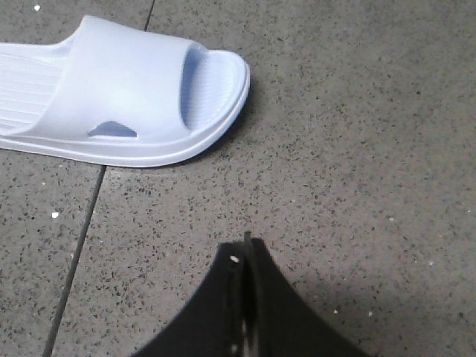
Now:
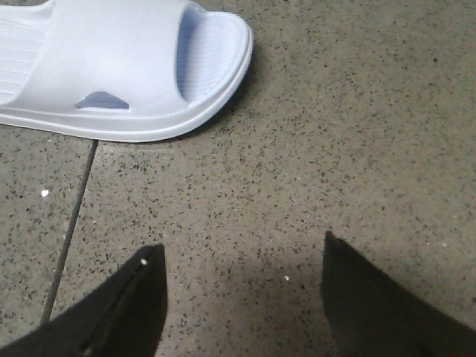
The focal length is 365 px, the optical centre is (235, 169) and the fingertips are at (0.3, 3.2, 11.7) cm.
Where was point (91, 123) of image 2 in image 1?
[101, 150]
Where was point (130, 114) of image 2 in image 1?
[137, 141]
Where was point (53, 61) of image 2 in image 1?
[69, 93]
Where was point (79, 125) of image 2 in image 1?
[90, 151]
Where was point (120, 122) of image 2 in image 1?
[127, 149]
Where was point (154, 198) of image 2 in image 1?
[158, 220]
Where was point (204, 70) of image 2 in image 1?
[205, 102]
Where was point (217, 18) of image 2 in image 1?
[218, 56]
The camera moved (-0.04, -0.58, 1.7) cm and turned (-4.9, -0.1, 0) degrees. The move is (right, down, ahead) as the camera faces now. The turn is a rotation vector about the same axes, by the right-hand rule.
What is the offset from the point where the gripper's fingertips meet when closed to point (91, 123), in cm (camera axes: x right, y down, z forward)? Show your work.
Same point in image 1: (101, 150)
Lens distortion: small, but the parallax is too slight for a reliable depth
Estimated depth ≈ 23.4 cm
Right of the camera = (x - centre x) * depth / focal length = (91 - 235) * 23.4 / 365 = -9.2 cm
Down from the camera = (y - centre y) * depth / focal length = (123 - 169) * 23.4 / 365 = -2.9 cm
Offset = (right, down, depth) - fingertips = (-9.2, -2.9, 23.4) - (0.3, 3.2, 11.7) = (-9.5, -6.1, 11.7) cm
Between the fingers? no
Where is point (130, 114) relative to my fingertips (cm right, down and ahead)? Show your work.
Same point in image 1: (137, 141)
Lens distortion: small
Corrected for the turn = (137, 141) rotated by (4.9, 0.1, 0) degrees = (137, 109)
Disparity in x = 137 - 130 = 7 px, too small to triangulate
Estimated depth ≈ 22.9 cm
Right of the camera = (x - centre x) * depth / focal length = (130 - 235) * 22.9 / 365 = -6.6 cm
Down from the camera = (y - centre y) * depth / focal length = (114 - 169) * 22.9 / 365 = -3.5 cm
Offset = (right, down, depth) - fingertips = (-6.6, -3.5, 22.9) - (0.3, 3.2, 11.7) = (-6.9, -6.7, 11.2) cm
Between the fingers? no
